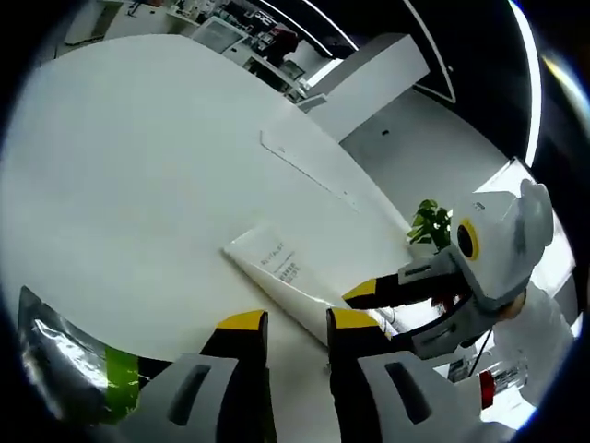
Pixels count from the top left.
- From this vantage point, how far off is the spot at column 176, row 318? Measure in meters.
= 0.083
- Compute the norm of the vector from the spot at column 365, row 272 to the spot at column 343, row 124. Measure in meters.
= 2.891
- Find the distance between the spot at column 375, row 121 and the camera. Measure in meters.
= 3.176
